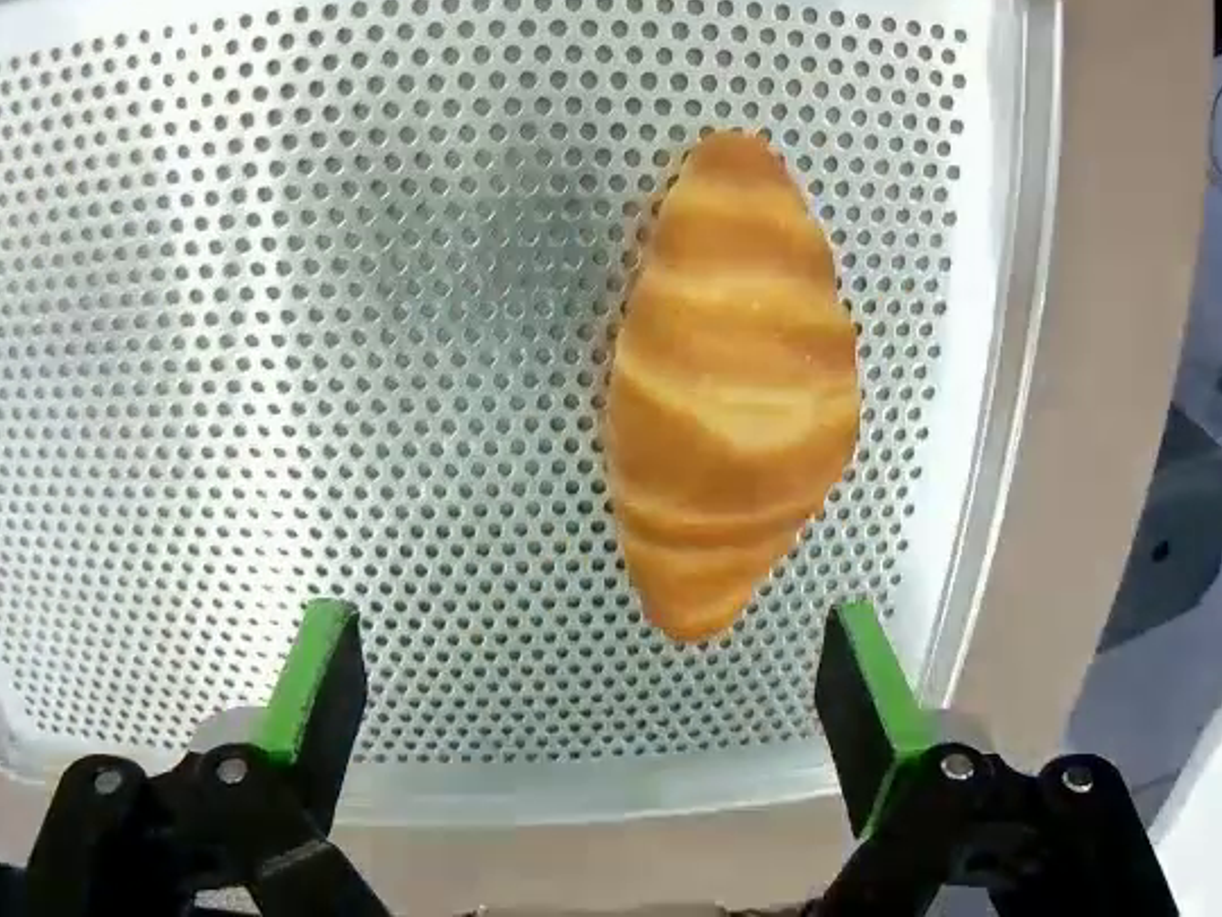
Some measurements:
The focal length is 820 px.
Prompt: Grasp planning: width of the croissant (metres)?
Response: 0.066

Prompt: Work out how far the croissant is from the camera's viewpoint. Give it in metres.
Response: 0.191

Prompt: Compute the norm of the vector from the tray located at [207, 281] to the croissant located at [729, 386]. Give it in metres.
Response: 0.149

